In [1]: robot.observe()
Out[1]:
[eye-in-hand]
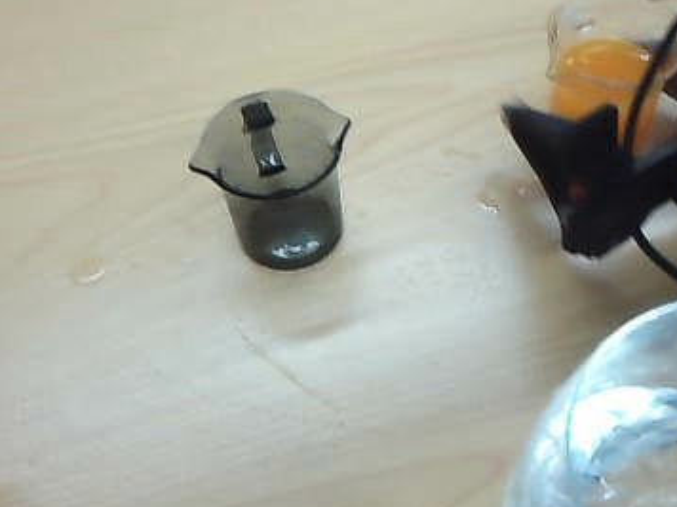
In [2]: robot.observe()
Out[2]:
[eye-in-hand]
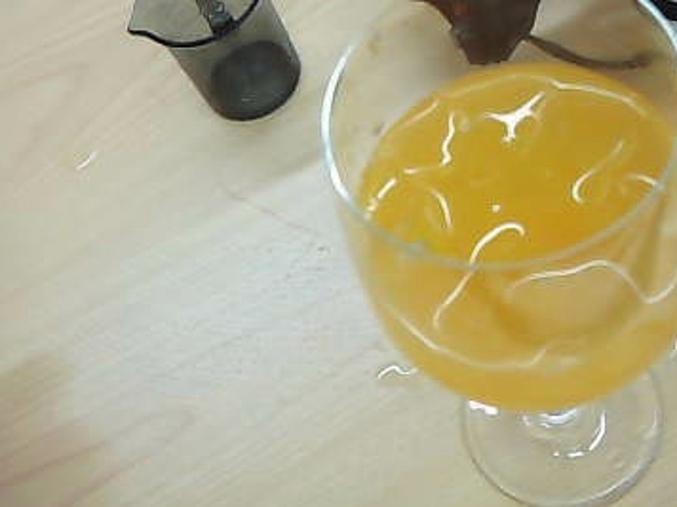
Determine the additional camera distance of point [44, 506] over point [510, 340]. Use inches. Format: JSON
{"result_in": 7.9}
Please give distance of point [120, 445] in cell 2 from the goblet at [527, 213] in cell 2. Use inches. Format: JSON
{"result_in": 9.7}
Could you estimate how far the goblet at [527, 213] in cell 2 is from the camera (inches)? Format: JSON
{"result_in": 7.1}
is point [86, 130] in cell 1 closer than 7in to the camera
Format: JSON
{"result": false}
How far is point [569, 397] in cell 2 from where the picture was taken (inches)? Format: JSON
{"result_in": 7.0}
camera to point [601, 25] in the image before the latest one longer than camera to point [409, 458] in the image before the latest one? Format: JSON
{"result": true}
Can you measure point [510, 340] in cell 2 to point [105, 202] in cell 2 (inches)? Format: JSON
{"result_in": 11.9}
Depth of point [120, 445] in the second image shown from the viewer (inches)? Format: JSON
{"result_in": 14.5}
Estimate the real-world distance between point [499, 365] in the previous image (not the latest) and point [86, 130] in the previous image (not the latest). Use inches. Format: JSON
{"result_in": 9.7}
